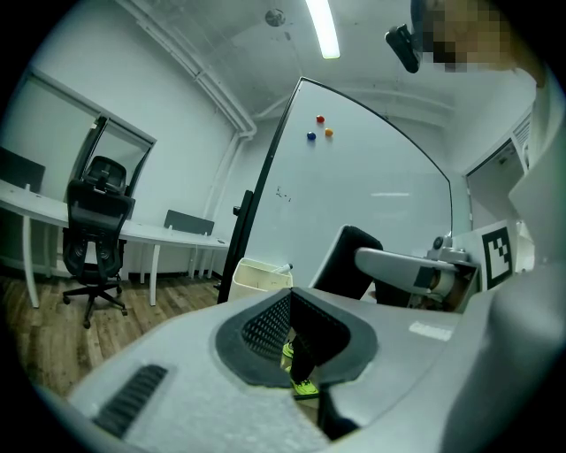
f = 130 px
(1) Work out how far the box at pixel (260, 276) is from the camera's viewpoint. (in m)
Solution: 0.28
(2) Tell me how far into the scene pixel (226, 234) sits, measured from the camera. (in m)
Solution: 2.19
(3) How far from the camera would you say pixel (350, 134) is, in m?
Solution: 0.40
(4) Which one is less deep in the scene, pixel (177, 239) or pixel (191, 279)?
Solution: pixel (177, 239)
